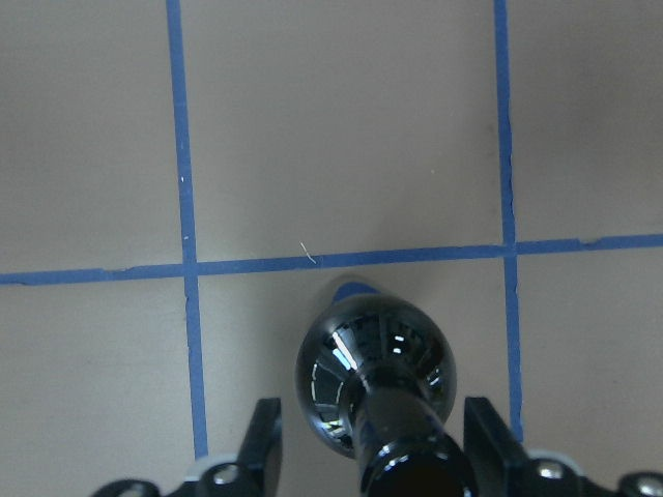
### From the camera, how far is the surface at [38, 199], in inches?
13.9 in

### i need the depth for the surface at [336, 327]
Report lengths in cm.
21.0 cm

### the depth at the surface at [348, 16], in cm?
35.7 cm

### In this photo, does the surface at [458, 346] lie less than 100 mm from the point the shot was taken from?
no

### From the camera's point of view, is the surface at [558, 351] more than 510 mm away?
no

